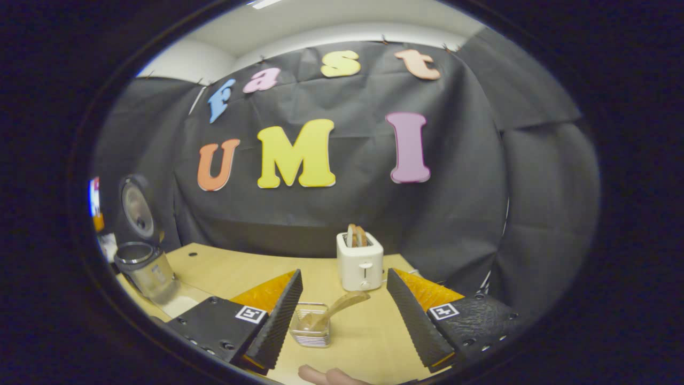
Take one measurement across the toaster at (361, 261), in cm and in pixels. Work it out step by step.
Real size ~ 12.5 cm
Edge pixels: (337, 262), (382, 261)
Size in the image = sqrt((382 - 337)**2 + (262 - 261)**2) = 45 px
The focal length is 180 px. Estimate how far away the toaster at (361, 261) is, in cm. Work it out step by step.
Distance from the camera = focal length * real size / size in the image = 180 * 12.5 / 45 = 50.0 cm
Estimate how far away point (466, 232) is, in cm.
60.2
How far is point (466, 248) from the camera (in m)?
0.605
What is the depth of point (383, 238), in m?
0.709
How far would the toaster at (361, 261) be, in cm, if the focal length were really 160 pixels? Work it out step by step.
Distance from the camera = focal length * real size / size in the image = 160 * 12.5 / 45 = 44.4 cm
